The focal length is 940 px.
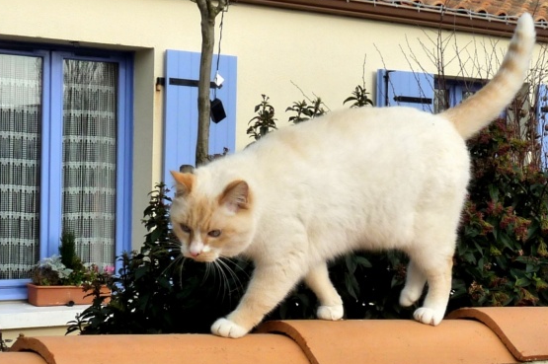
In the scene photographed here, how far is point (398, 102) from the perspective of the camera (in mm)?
8403

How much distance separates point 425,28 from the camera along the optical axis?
892 cm

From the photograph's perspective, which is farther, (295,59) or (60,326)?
(295,59)

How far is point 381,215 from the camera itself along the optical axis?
3.28 m

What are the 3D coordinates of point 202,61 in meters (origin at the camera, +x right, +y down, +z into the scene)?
(-0.30, -0.50, 3.92)

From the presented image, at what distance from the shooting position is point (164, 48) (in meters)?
7.49

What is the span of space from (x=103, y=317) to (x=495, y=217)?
1669mm

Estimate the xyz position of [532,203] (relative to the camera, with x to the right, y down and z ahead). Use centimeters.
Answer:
(115, 10, 418)

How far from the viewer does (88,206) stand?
761 centimetres

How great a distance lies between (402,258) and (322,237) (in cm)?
76

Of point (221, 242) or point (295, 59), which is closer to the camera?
point (221, 242)

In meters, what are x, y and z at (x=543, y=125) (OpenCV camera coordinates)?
(2.12, -0.44, 7.40)

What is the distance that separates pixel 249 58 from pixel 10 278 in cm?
265

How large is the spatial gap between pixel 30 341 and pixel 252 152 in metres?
1.04

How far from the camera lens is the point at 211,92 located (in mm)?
7585

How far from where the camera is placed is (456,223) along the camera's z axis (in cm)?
342

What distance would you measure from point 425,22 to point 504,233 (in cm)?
523

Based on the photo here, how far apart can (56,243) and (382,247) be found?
466cm

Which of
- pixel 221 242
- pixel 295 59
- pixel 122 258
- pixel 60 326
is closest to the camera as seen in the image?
pixel 221 242

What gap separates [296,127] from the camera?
10.8 ft

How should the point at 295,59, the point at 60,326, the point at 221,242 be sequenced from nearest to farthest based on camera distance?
the point at 221,242 → the point at 60,326 → the point at 295,59

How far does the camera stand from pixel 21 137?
24.1 ft

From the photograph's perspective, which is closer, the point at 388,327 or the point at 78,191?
the point at 388,327
